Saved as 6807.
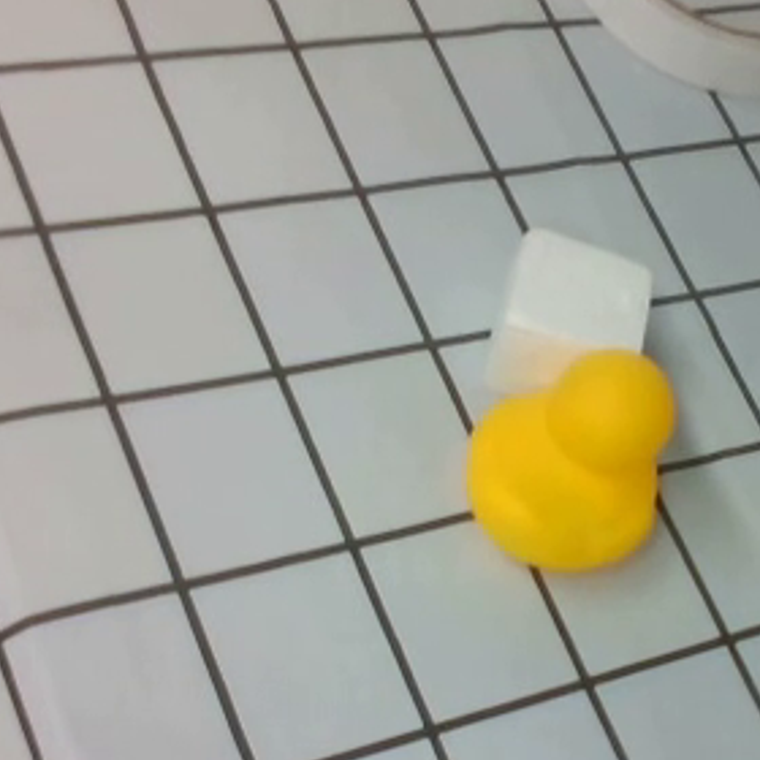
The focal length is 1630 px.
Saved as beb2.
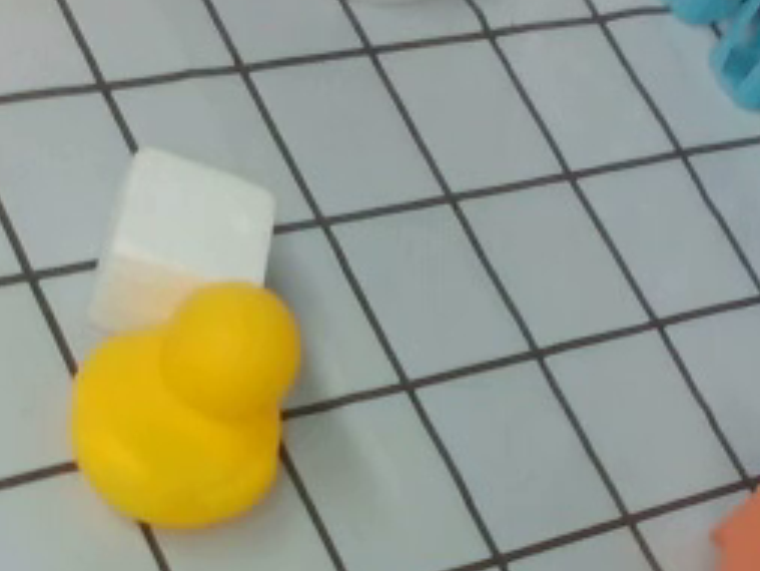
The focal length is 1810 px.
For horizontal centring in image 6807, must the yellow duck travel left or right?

left

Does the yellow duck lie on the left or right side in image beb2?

left

